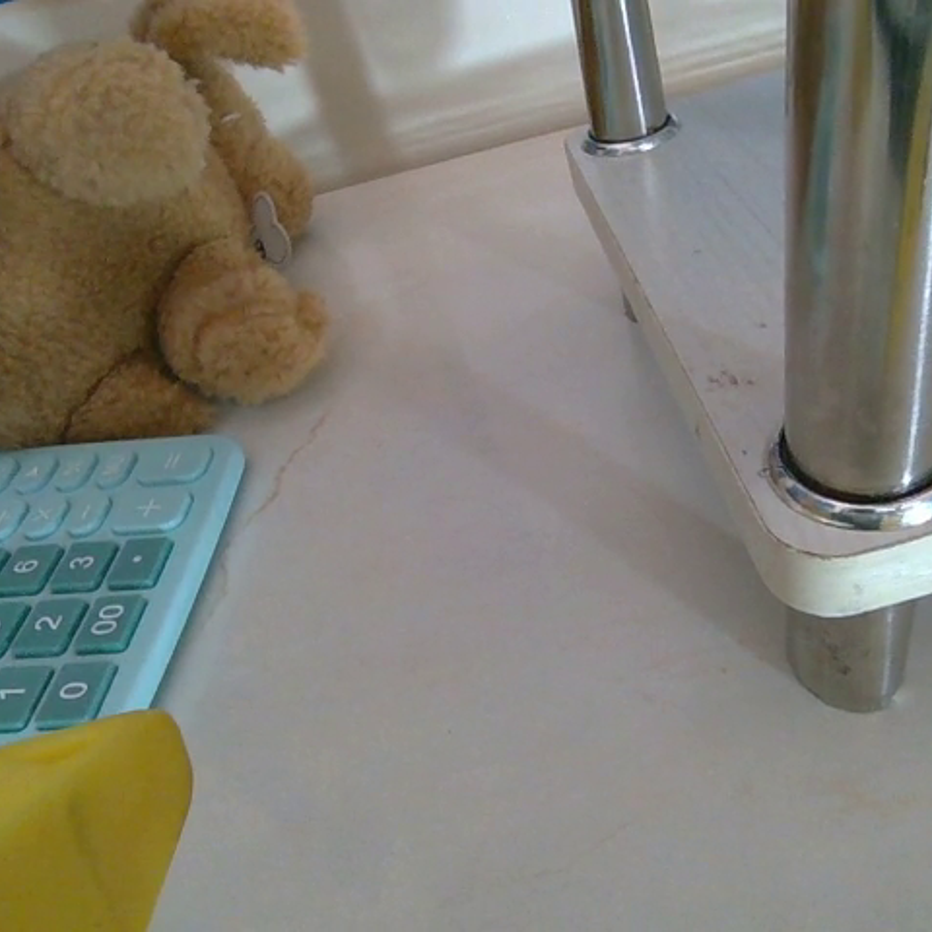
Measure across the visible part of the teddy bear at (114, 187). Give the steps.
Actual size ≈ 12.8 cm
Opposite edges: (103, 41), (135, 438)
Apparent size = √((135 − 103)² + (438 − 41)²) = 398 px
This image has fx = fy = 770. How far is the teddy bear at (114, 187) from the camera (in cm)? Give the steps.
Depth = focal length × actual size ÷ apparent size = 770 × 12.8 ÷ 398 = 24.8 cm
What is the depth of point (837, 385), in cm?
10.5
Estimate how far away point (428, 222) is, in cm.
38.2
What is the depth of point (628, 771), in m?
0.16
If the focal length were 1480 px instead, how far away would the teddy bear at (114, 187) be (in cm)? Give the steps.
Depth = focal length × actual size ÷ apparent size = 1480 × 12.8 ÷ 398 = 47.6 cm
